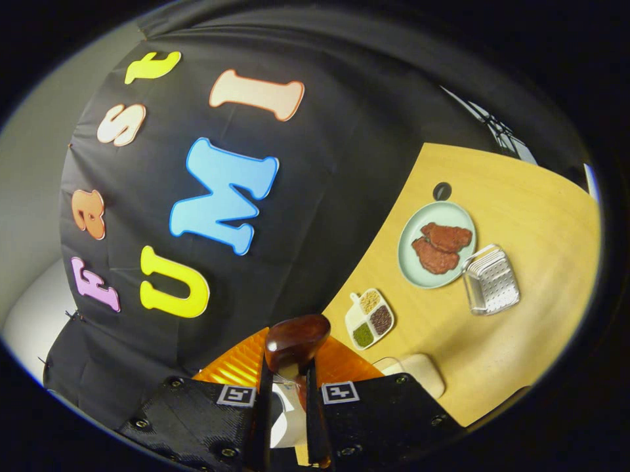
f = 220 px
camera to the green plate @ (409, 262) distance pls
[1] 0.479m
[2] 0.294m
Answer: 1
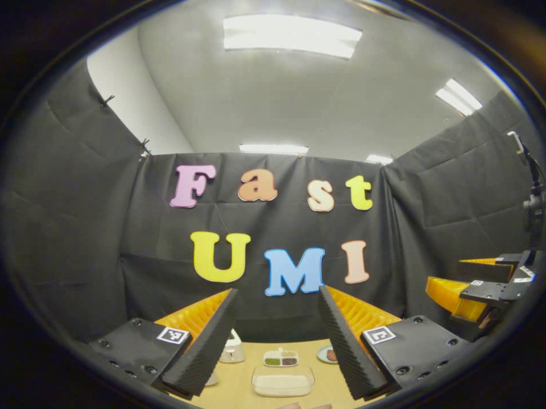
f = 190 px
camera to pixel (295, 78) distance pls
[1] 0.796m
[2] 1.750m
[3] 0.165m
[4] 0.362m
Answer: 2
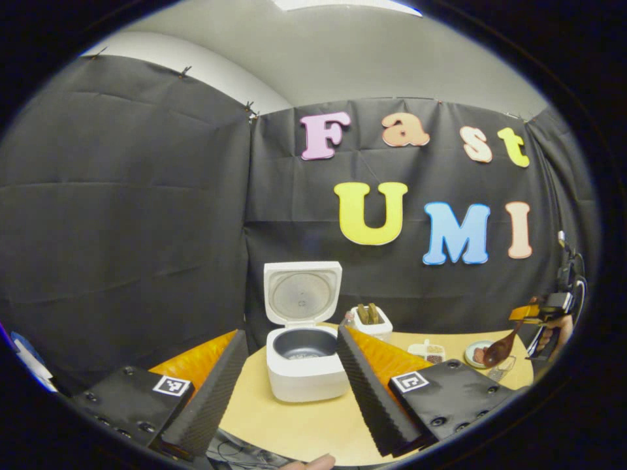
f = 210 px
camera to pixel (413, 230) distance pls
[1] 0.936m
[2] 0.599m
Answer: 1
